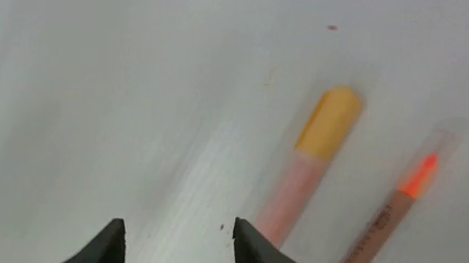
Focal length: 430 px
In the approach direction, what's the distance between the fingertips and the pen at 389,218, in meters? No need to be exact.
0.05 meters
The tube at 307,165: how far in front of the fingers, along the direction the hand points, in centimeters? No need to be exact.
7 centimeters
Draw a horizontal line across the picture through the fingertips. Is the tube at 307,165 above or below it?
above
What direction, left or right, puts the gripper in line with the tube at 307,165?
right
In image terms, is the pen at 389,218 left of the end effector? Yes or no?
no
